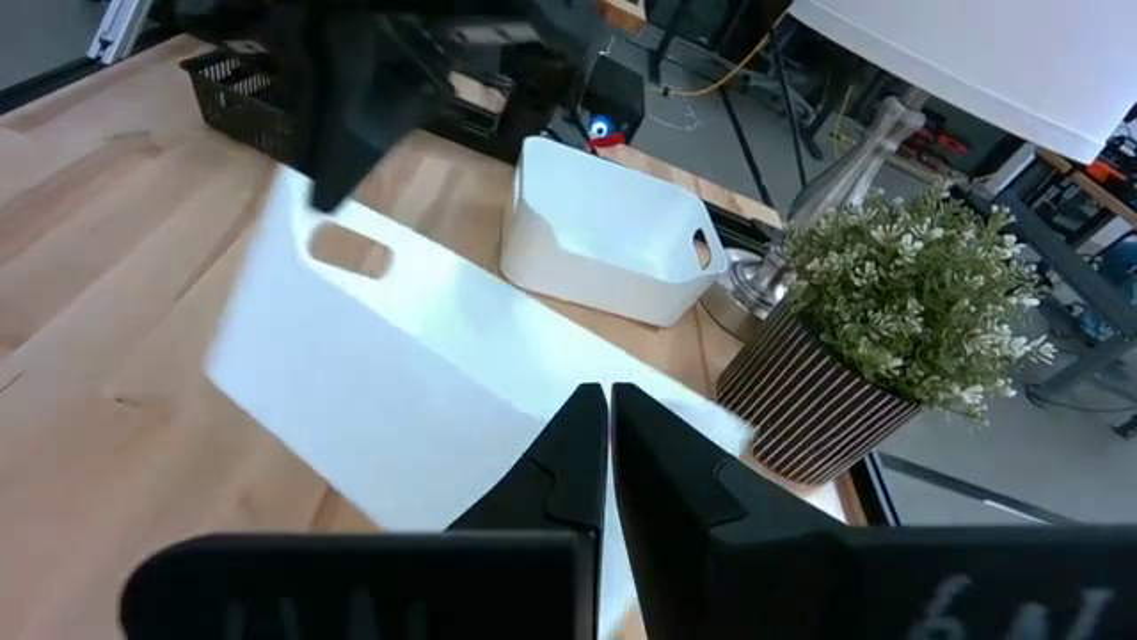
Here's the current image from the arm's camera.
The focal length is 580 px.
> With respect to the black basket located at <226, 98>, is the ribbed striped plant pot located at <819, 411> on the right or the left as seen in the photo?
Right.
> is a 9 centimeters opening between the fingers too small for the white basket located at <606, 224>?
Yep.
> From the ribbed striped plant pot located at <819, 411>, in which camera directions and by how much does the white basket located at <606, 224> lie? Left/right, up/down, forward/back please.
14.2 centimeters left, 16.5 centimeters up, 18.3 centimeters forward.
> From the white basket located at <606, 224>, which vertical direction in the image leads to the black basket located at <226, 98>? Say up or down.
Up.
